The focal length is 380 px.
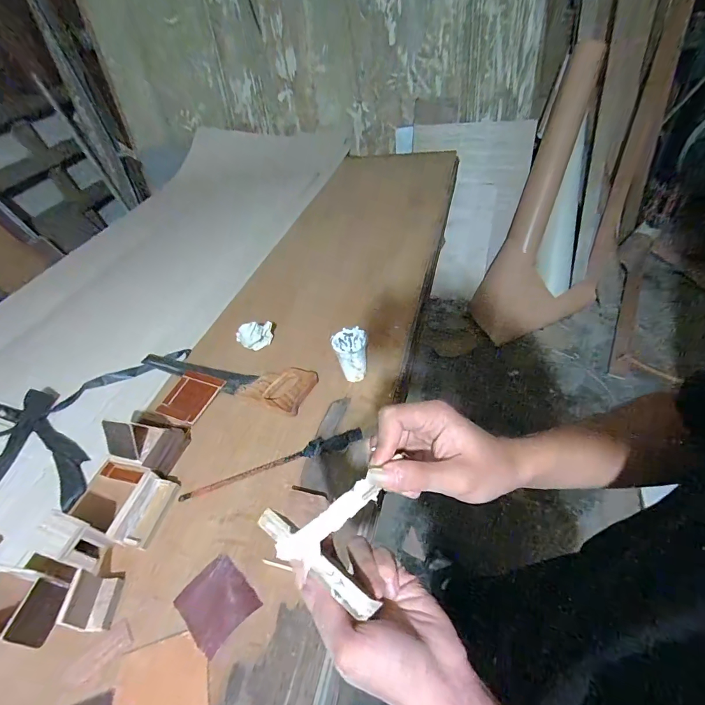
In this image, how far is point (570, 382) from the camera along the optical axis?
1.689m

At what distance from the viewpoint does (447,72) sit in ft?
6.196

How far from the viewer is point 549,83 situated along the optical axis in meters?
1.855

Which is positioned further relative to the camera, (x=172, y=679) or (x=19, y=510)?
(x=19, y=510)

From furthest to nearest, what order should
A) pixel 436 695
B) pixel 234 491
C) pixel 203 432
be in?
pixel 203 432
pixel 234 491
pixel 436 695

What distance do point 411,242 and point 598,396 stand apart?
108.6 cm

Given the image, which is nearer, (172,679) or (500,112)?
(172,679)

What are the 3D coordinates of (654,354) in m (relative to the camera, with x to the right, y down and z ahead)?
(1.368, 0.010, 1.705)

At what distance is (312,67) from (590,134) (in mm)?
1372

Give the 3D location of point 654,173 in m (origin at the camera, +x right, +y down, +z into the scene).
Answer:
(1.614, -0.959, 2.015)

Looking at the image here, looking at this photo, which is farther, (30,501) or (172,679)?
(30,501)

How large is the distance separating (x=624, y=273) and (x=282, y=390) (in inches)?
81.36

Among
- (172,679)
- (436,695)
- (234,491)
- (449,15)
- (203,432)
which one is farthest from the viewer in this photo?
(449,15)

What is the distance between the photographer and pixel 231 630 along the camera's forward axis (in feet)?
1.572

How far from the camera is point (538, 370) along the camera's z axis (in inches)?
68.30

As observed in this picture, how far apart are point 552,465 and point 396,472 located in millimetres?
137

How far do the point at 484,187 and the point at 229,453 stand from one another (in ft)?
6.083

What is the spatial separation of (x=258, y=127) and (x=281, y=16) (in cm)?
52.0

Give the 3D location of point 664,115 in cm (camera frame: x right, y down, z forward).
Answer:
(149.1, -113.5, 180.1)

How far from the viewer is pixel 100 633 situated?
19.53 inches

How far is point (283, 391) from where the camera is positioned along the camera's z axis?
75.0 centimetres

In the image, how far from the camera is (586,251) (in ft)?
6.702

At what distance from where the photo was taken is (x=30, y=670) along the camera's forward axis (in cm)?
47.7
